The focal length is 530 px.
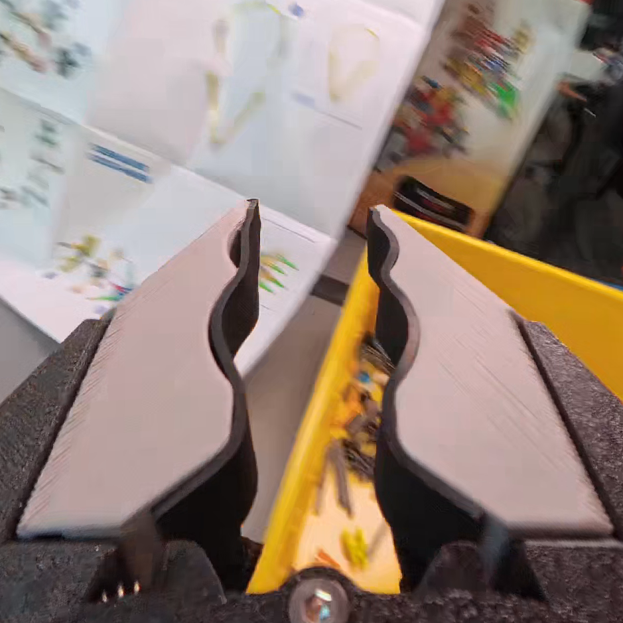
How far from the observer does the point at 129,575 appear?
6.6 centimetres

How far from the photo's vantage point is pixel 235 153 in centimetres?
34.8

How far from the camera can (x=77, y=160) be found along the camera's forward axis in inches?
14.04

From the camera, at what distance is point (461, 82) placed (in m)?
0.403

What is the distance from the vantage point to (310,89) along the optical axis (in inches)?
13.00

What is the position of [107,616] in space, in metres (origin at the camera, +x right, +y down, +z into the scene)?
(-0.020, 0.029, 0.054)

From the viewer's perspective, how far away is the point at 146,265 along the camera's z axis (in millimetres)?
362

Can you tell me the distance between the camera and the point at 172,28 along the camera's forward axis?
0.337m

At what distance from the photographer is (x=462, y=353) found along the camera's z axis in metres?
0.089

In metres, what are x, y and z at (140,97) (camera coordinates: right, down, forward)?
(-0.114, -0.145, 0.346)

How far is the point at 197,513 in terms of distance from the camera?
0.070 meters
